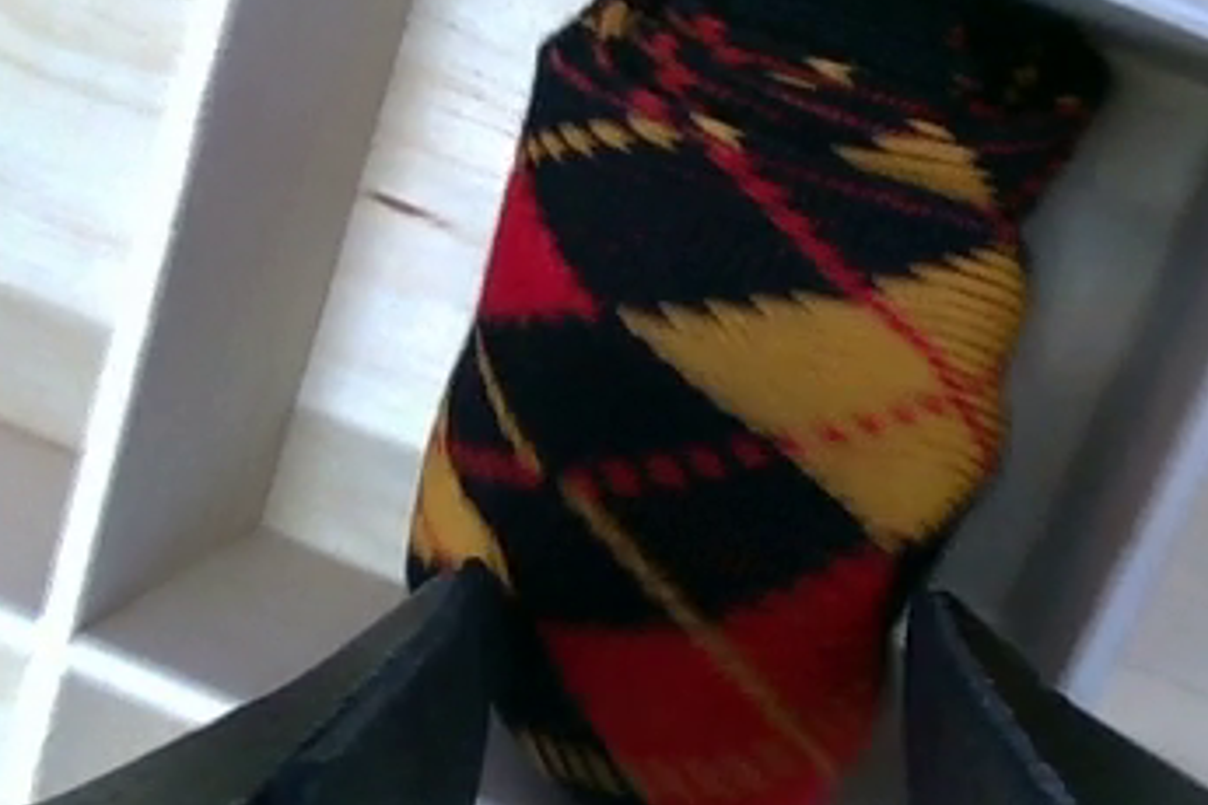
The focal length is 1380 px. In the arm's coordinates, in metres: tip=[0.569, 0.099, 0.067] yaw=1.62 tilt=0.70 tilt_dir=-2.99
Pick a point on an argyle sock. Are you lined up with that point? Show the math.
Argyle sock: pixel (716, 425)
Going straight down, the gripper lands at: (700, 612)
Error right in the image: about 0.003 m
Error up in the image: about 0.022 m
Image right, in the arm's axes = (cos(yaw), sin(yaw)) = (cos(1.62), sin(1.62)) = (-0.049, 0.999)
Image up, in the arm's axes = (-sin(yaw), cos(yaw)) = (-0.999, -0.049)
Move = error right * image right + error up * image up = 0.003 * (-0.049, 0.999) + 0.022 * (-0.999, -0.049) = (-0.022, 0.002) m
Goal = tip + move = (0.569, 0.099) + (-0.022, 0.002) = (0.547, 0.101) m
Distance to move = sqrt((-0.022)^2 + 0.002^2) = 0.022 m
Lined up (within 0.02 m)? 0.022 >= 0.02, so no
